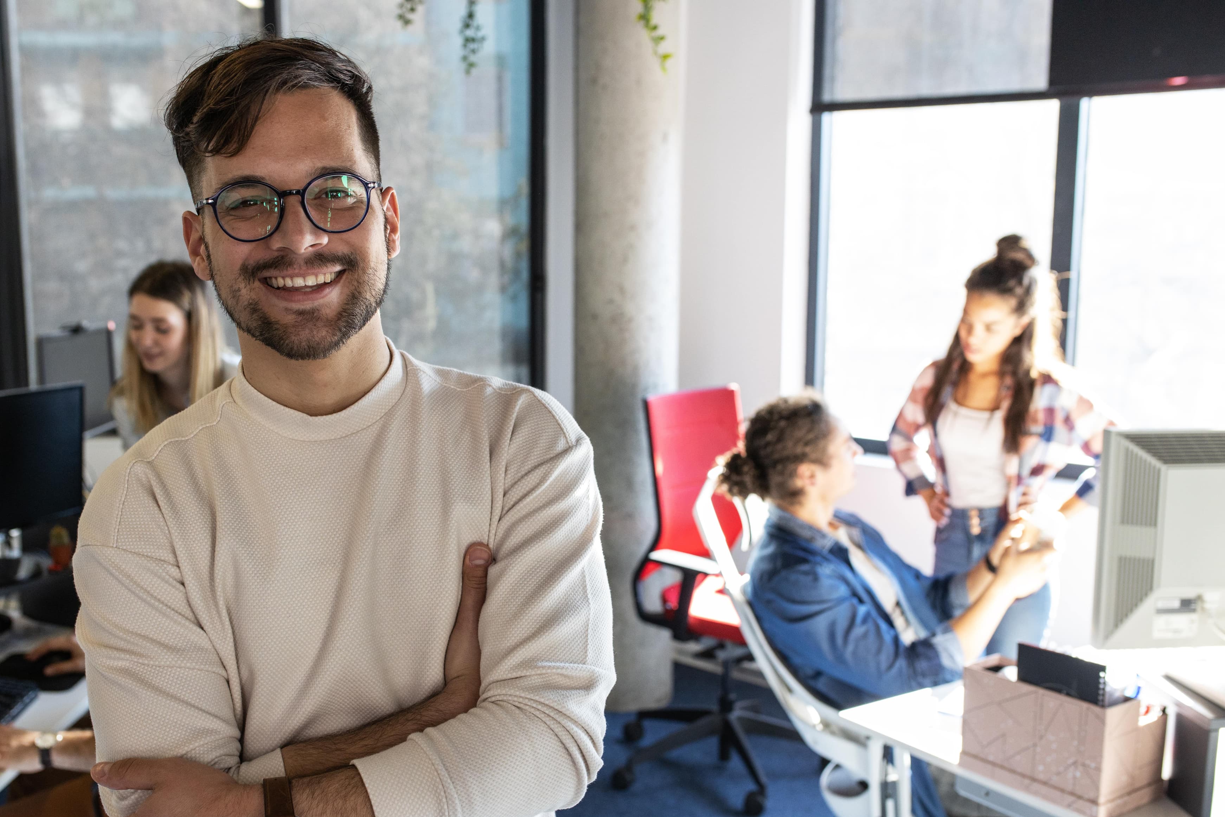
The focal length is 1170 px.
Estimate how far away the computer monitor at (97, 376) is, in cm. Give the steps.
Edge pixels: (84, 323), (84, 430)
Actual size ≈ 36.0 cm
Apparent size = 430 − 323 = 107 px
Distance = focal length × actual size ÷ apparent size = 1170 × 36.0 ÷ 107 = 393.6 cm
